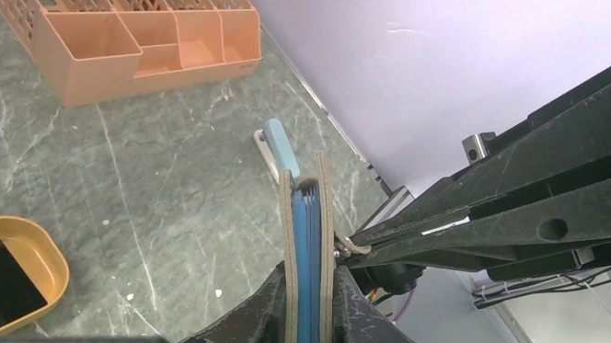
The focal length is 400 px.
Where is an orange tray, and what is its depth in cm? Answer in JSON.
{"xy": [114, 49], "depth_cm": 50.5}
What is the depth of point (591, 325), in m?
0.971
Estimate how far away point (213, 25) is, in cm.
61.1
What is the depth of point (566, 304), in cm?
97.6
